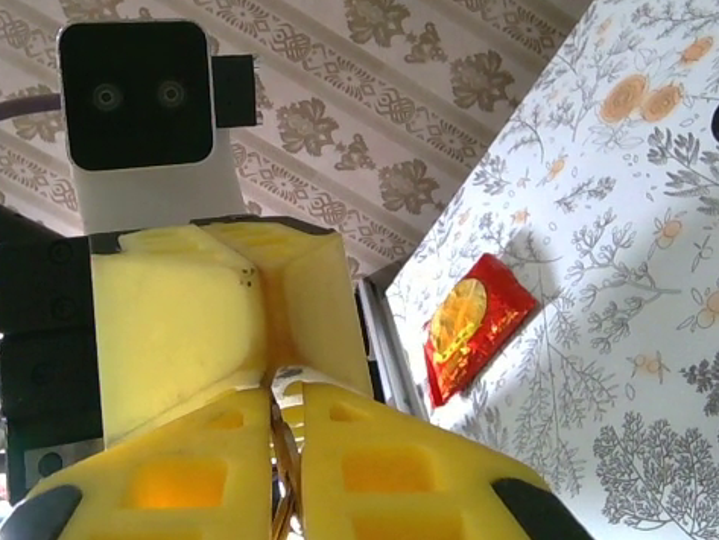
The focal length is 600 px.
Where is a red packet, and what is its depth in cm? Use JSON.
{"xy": [487, 304], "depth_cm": 42.4}
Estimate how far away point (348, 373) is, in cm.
10.4
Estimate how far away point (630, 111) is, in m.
0.41
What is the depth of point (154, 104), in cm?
17.1
